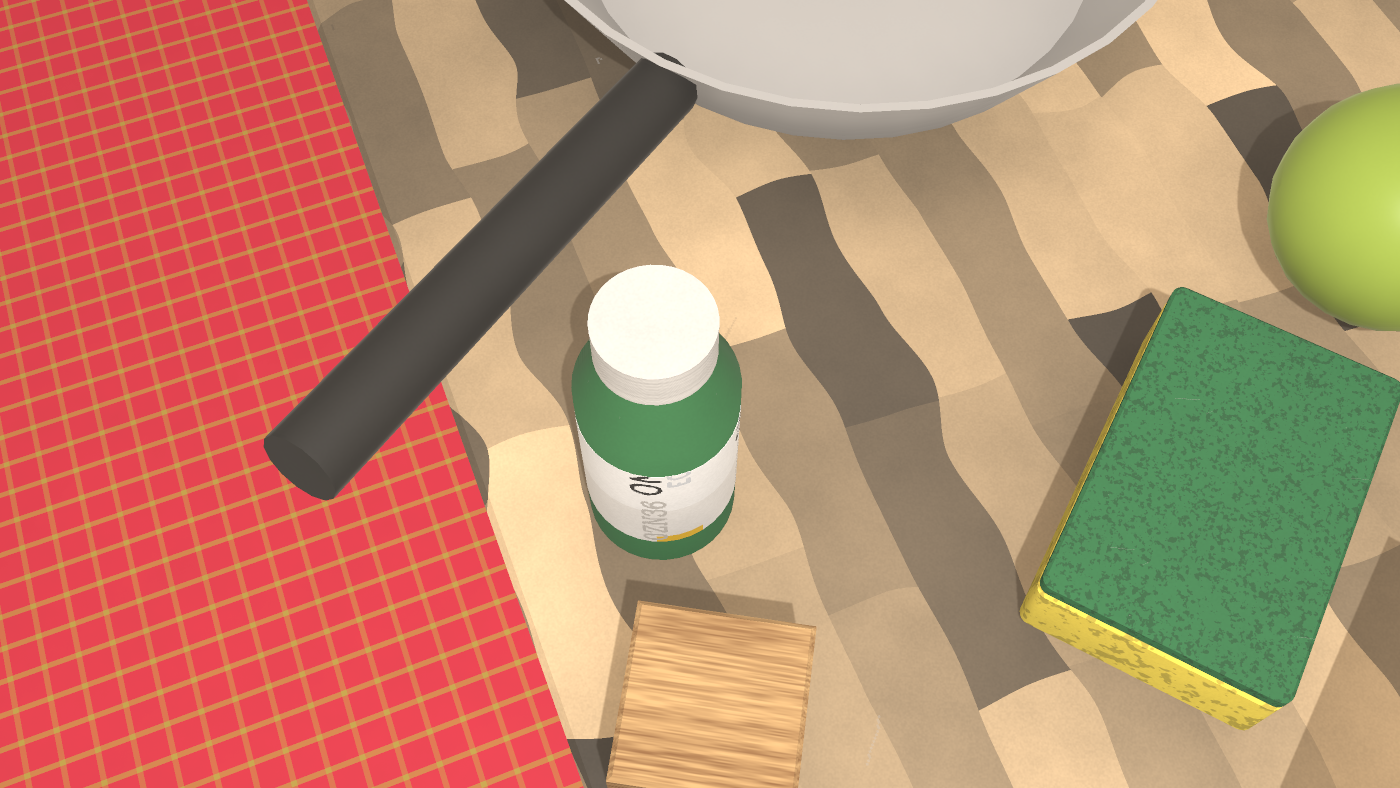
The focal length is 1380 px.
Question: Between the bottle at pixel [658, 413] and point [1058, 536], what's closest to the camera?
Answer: bottle at pixel [658, 413]

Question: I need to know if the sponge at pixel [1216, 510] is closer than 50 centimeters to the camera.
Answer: Yes.

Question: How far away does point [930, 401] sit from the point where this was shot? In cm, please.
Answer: 41.7

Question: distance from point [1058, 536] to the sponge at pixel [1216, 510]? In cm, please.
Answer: 4.2

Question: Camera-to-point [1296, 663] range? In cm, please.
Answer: 34.9

